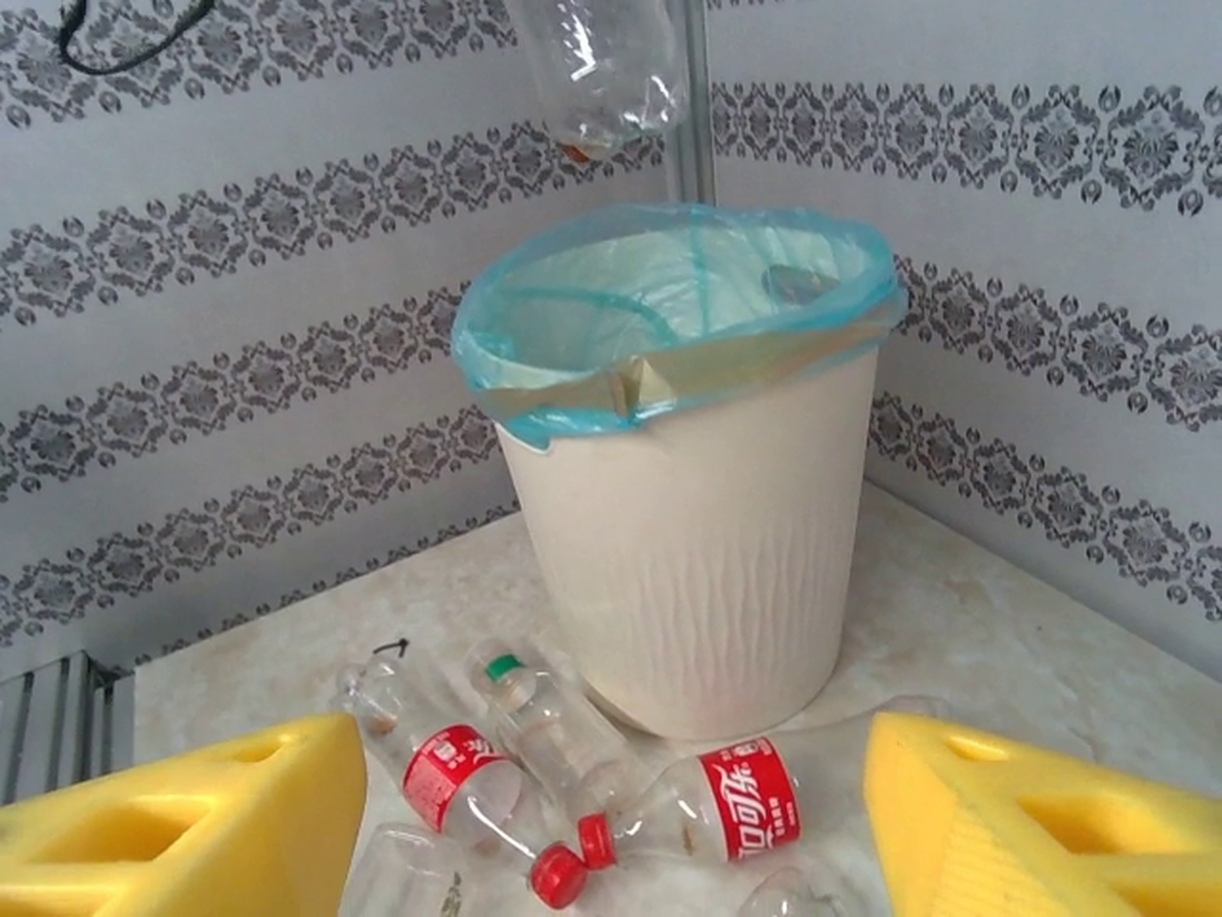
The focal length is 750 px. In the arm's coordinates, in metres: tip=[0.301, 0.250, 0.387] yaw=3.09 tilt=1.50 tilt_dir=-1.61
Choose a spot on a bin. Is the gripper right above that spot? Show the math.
Bin: pixel (707, 554)
Where the gripper would land: below the image
Error right in the image ≈ 0.031 m
Error up in the image ≈ 0.275 m
Image right, in the arm's axes = (cos(yaw), sin(yaw)) = (cos(3.09), sin(3.09)) = (-0.999, 0.052)
Image up, in the arm's axes = (-sin(yaw), cos(yaw)) = (-0.052, -0.999)
Move = error right × image right + error up × image up = 0.031 × (-0.999, 0.052) + 0.275 × (-0.052, -0.999) = (-0.045, -0.273) m
Target = tip + move = (0.301, 0.250) + (-0.045, -0.273) = (0.256, -0.023) m
Length of the move = √((-0.045)² + (-0.273)²) = 0.277 m
Lined up (within 0.02 m)? 0.277 ≥ 0.02, so no
